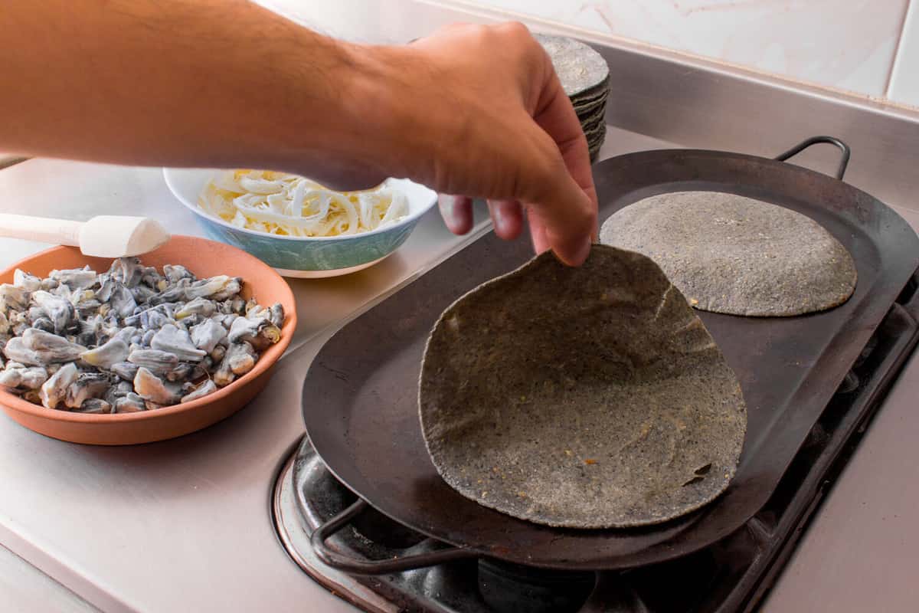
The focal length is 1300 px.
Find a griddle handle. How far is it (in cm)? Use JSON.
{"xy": [374, 565], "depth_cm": 54.0}
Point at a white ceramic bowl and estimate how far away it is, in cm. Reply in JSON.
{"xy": [304, 247], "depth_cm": 72.3}
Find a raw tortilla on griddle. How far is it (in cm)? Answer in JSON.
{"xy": [582, 395], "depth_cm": 64.5}
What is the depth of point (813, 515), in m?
0.612
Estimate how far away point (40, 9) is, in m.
0.446
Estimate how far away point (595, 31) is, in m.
0.974
